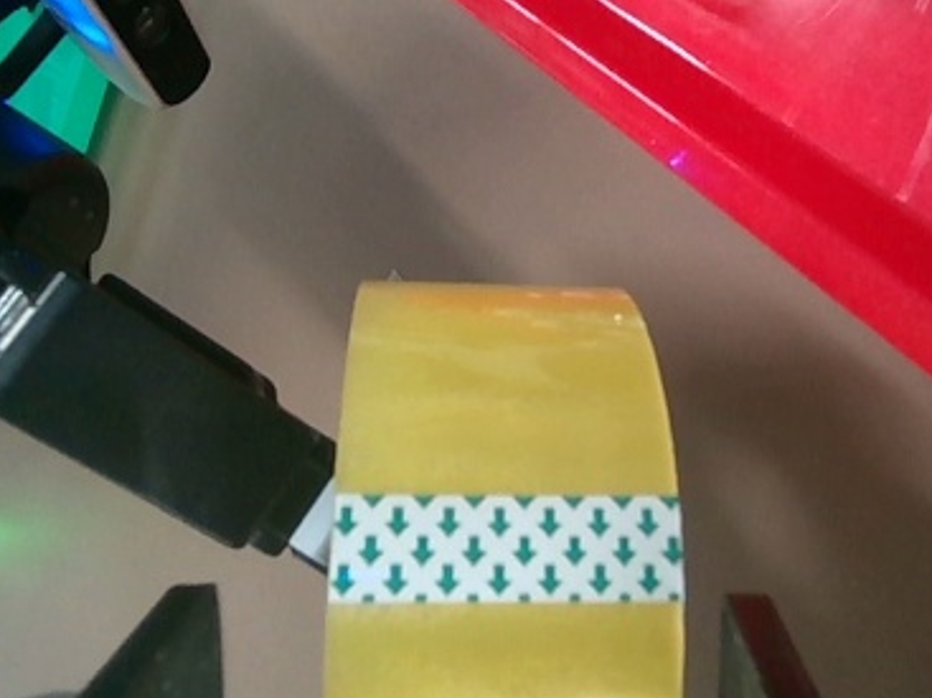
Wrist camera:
Splitting the photo down the middle, which half would be safe to throw away if the part of the tray at (808, 72) is needed, right or left? -> Left
If you stood beside the camera facing the same way as the lens, which side is the tray at (808, 72) on, left or right? -> Right
